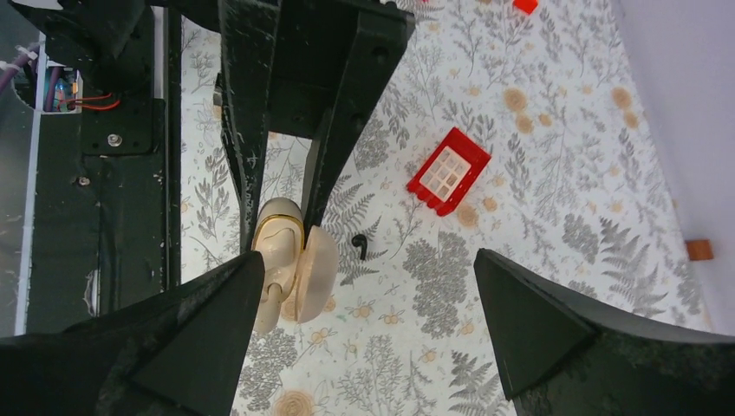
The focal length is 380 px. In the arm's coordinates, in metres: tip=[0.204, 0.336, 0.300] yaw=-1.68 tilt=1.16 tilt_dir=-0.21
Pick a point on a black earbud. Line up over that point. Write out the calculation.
Black earbud: at (358, 240)
Going straight down, the gripper lands at: (313, 297)
Gap right in the image ≈ 0.050 m
Gap up in the image ≈ 0.066 m
Image right, in the arm's axes = (cos(yaw), sin(yaw)) = (cos(-1.68), sin(-1.68)) = (-0.109, -0.994)
Image up, in the arm's axes = (-sin(yaw), cos(yaw)) = (0.994, -0.109)
Move = gap right × image right + gap up × image up = 0.050 × (-0.109, -0.994) + 0.066 × (0.994, -0.109) = (0.060, -0.057) m
New position = tip + move = (0.204, 0.336) + (0.060, -0.057) = (0.264, 0.279) m
Distance to move = √(0.060² + (-0.057)²) = 0.083 m
Already lined up (within 0.02 m)? 0.083 ≥ 0.02, so no
